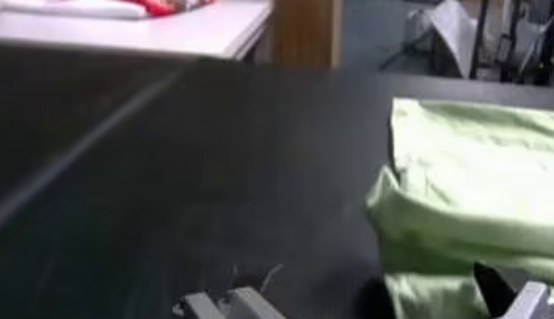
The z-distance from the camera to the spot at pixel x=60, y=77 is 545 millimeters.
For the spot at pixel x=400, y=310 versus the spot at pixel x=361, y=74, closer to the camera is the spot at pixel x=400, y=310.
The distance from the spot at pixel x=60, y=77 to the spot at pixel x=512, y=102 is 457 millimeters.
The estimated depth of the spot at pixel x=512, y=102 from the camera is 509 millimeters.
